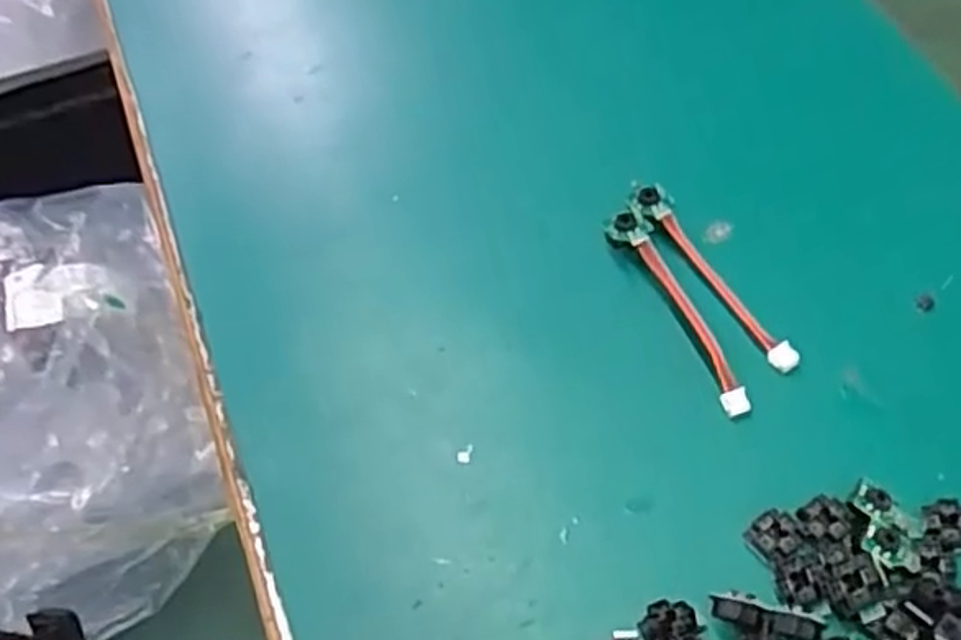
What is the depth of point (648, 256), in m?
0.346
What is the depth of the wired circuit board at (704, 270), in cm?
36.0
